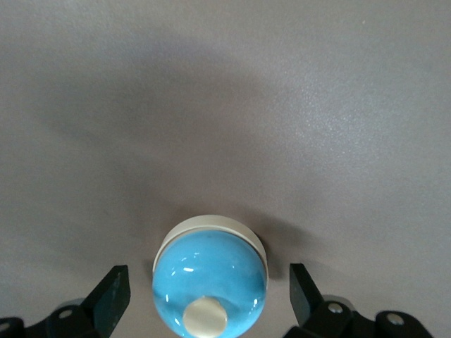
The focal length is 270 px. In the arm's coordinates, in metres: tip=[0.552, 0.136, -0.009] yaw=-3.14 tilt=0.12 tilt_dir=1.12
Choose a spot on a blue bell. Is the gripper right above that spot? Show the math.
Blue bell: pixel (209, 278)
Spot straight below the gripper: (209, 269)
Offset right in the image ≈ 0.005 m
Offset up in the image ≈ 0.022 m, ignoring height (the point only appears below the landing spot because of the viewpoint)
Image right, in the arm's axes = (cos(yaw), sin(yaw)) = (cos(-3.14), sin(-3.14)) = (-1.000, -0.002)
Image up, in the arm's axes = (-sin(yaw), cos(yaw)) = (0.002, -1.000)
Move = offset right × image right + offset up × image up = 0.005 × (-1.000, -0.002) + 0.022 × (0.002, -1.000) = (-0.005, -0.022) m
Goal = tip + move = (0.552, 0.136) + (-0.005, -0.022) = (0.547, 0.114) m
Distance to move = √((-0.005)² + (-0.022)²) = 0.023 m
Lined up (within 0.02 m)? 0.023 ≥ 0.02, so no
